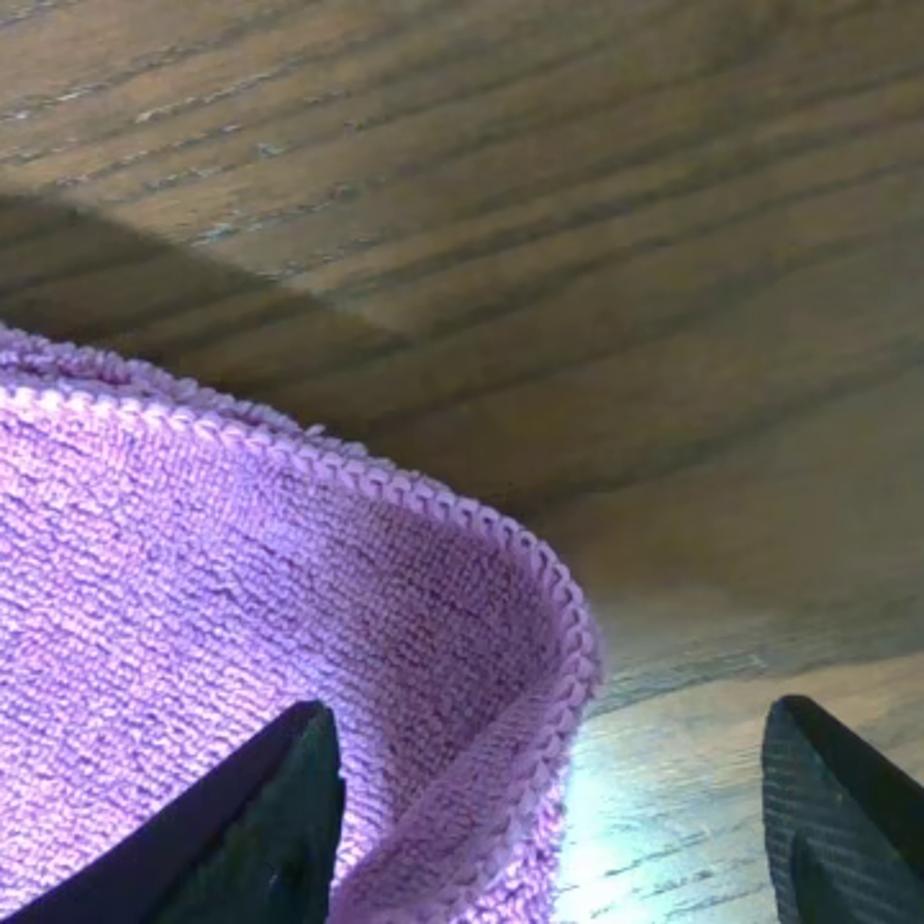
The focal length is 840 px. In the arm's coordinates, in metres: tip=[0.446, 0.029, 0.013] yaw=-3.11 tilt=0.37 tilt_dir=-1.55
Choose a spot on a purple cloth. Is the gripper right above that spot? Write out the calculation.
Purple cloth: pixel (68, 563)
Where the gripper would land: (539, 764)
Error right in the image: about -0.062 m
Error up in the image: about 0.020 m
Image right, in the arm's axes = (cos(yaw), sin(yaw)) = (cos(-3.11), sin(-3.11)) = (-1.000, -0.032)
Image up, in the arm's axes = (-sin(yaw), cos(yaw)) = (0.032, -1.000)
Move = error right * image right + error up * image up = -0.062 * (-1.000, -0.032) + 0.020 * (0.032, -1.000) = (0.063, -0.018) m
Target = tip + move = (0.446, 0.029) + (0.063, -0.018) = (0.509, 0.011) m
Distance to move = sqrt(0.063^2 + (-0.018)^2) = 0.066 m
Lined up (within 0.02 m)? 0.066 >= 0.02, so no
